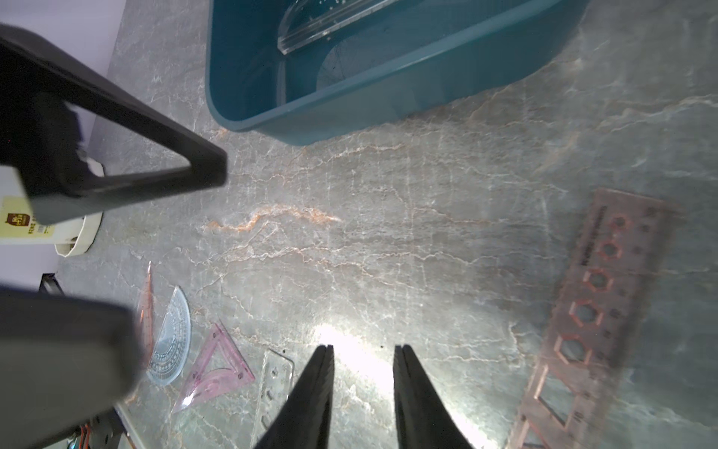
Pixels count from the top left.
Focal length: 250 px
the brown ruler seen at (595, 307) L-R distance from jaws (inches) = 4.7 right
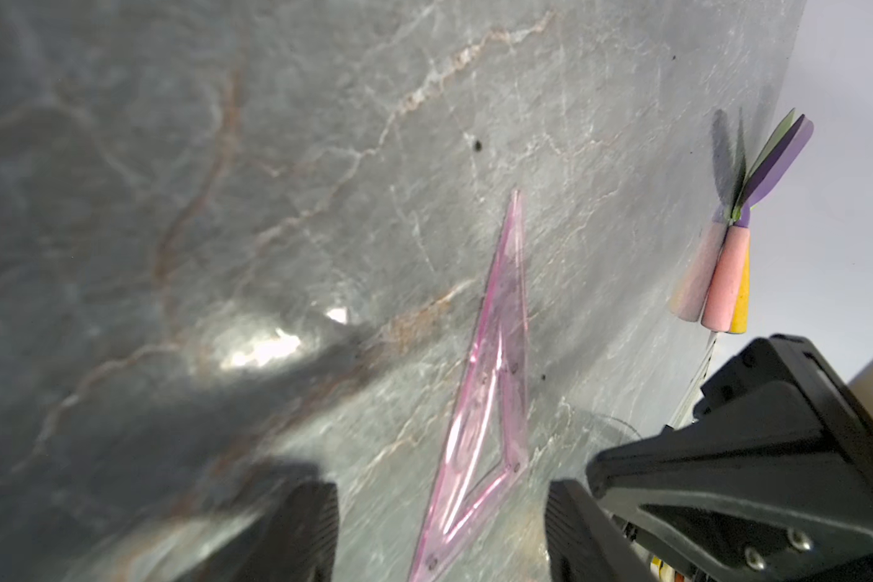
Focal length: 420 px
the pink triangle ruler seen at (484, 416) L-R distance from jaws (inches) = 0.7 right
